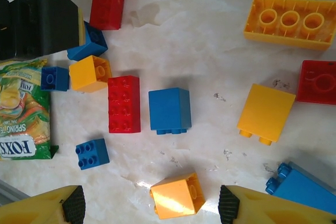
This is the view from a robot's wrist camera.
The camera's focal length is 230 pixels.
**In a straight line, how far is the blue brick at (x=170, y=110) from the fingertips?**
That's about 0.126 metres.

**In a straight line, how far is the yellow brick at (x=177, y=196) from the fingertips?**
That's about 0.124 metres.

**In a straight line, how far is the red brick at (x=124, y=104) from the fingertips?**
That's about 0.167 metres.

